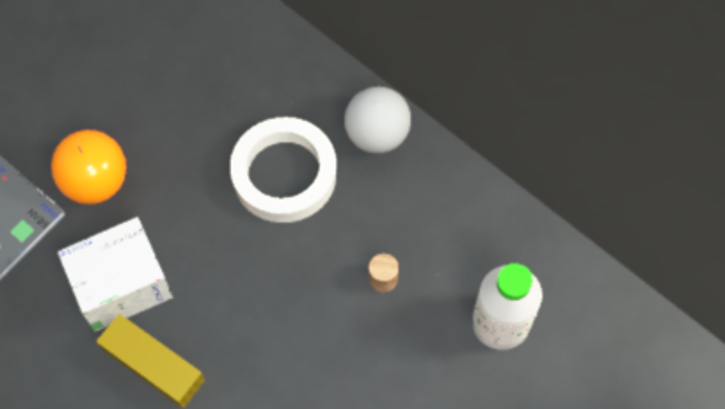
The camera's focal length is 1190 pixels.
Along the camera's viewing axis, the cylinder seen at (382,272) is 115.6 cm out.
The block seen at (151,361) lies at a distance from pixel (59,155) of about 23.0 cm.
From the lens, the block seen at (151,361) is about 112.5 cm away.
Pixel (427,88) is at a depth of 211.2 cm.
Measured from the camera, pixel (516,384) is 114.4 cm away.
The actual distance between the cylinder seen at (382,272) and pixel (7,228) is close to 38.8 cm.
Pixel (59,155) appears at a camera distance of 117.6 cm.
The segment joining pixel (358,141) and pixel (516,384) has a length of 28.6 cm.
